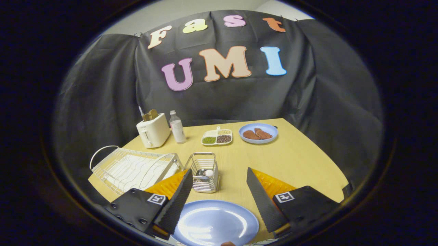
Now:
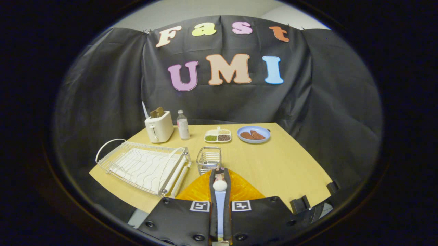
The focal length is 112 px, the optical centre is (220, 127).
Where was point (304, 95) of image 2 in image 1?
[310, 86]
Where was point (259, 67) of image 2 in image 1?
[258, 59]
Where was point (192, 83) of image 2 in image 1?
[187, 82]
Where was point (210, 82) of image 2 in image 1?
[206, 79]
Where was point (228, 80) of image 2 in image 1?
[225, 75]
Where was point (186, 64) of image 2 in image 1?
[179, 62]
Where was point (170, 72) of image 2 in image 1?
[164, 73]
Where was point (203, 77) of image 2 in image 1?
[199, 74]
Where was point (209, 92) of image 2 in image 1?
[206, 89]
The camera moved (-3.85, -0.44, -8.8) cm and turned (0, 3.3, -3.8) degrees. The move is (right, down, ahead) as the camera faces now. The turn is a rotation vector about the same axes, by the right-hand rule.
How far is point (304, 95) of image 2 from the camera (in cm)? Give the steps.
In image 1: (310, 86)
Lens distortion: too large to triangulate
Depth ≈ 74.0 cm
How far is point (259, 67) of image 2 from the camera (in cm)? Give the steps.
In image 1: (258, 59)
Lens distortion: too large to triangulate
Depth ≈ 74.7 cm
